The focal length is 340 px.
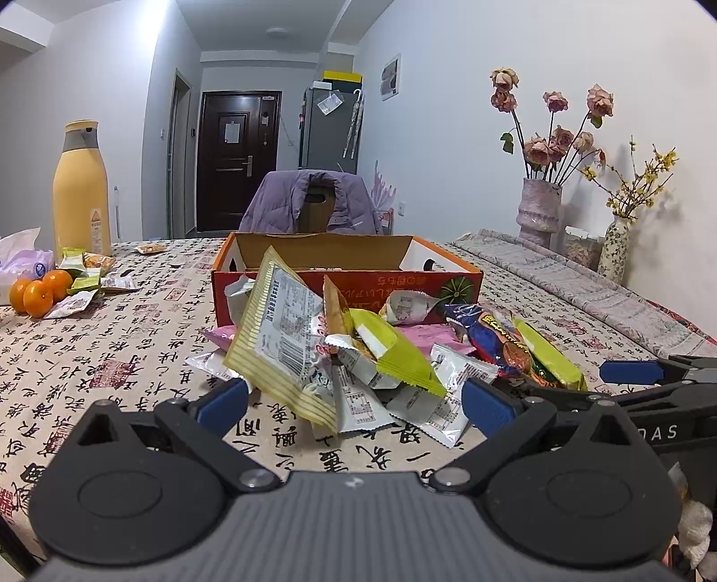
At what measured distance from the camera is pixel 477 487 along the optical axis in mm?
56

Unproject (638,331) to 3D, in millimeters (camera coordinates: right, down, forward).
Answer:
(471, 55, 409)

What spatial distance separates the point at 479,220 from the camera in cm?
138.7

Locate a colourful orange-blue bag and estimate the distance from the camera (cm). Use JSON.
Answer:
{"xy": [498, 345], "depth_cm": 27.8}

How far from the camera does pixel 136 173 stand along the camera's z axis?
2217 mm

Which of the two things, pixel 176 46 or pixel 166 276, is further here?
pixel 176 46

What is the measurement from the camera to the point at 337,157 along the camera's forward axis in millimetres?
3120

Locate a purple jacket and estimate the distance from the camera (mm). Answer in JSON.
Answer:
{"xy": [274, 203], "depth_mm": 1342}

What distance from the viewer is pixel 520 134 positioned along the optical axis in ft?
2.62

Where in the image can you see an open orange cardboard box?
(345, 287)

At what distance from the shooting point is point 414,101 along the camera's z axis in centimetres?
188.5

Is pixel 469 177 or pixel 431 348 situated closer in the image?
pixel 431 348

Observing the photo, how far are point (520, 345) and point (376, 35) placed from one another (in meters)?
3.35

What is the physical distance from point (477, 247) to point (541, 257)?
0.19 metres

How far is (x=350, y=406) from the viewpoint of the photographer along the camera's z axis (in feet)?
0.82

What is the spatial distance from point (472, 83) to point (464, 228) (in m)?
0.73

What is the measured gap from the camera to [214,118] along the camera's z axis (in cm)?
400.9

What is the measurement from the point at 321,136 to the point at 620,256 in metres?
2.97

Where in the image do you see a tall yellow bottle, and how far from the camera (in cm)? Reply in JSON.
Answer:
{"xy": [81, 188], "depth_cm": 47.7}

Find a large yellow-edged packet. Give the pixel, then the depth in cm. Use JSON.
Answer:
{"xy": [278, 340], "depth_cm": 21.9}

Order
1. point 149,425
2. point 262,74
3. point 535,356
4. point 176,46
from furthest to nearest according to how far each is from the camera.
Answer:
1. point 262,74
2. point 176,46
3. point 535,356
4. point 149,425

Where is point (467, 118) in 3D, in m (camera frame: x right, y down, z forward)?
(0.534, -0.862, 1.378)
